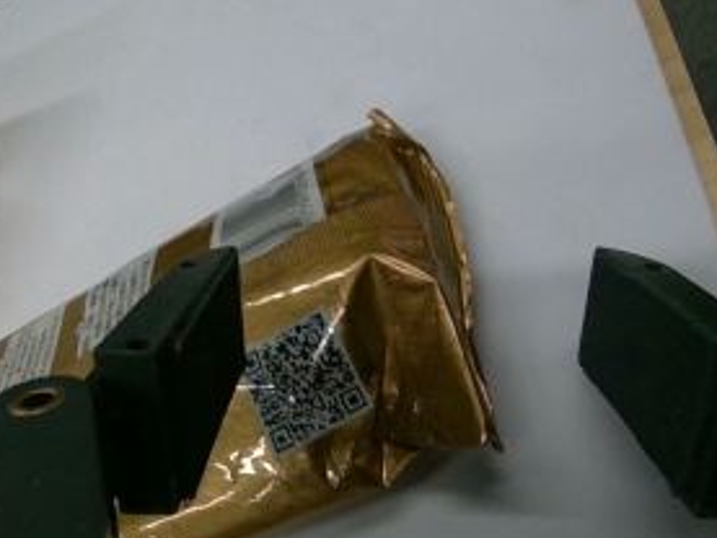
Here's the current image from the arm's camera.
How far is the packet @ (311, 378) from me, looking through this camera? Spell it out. eleven centimetres
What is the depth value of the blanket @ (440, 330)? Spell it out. can't see any blanket
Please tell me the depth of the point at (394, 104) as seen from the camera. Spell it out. eighteen centimetres
